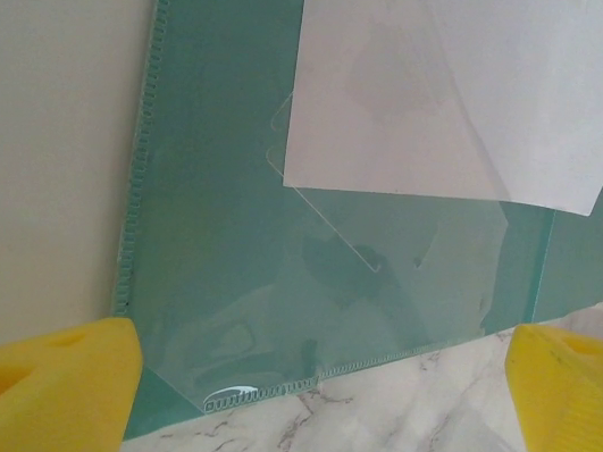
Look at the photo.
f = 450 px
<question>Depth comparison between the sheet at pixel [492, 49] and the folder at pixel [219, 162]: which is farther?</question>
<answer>sheet</answer>
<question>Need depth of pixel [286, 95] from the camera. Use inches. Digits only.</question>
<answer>4.8</answer>
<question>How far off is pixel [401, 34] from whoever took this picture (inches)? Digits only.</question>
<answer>5.7</answer>
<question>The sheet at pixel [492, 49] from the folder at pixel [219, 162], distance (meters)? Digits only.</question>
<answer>0.137</answer>
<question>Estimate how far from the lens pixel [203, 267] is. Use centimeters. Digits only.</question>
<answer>11.8</answer>
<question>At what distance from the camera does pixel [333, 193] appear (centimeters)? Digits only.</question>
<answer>14.2</answer>
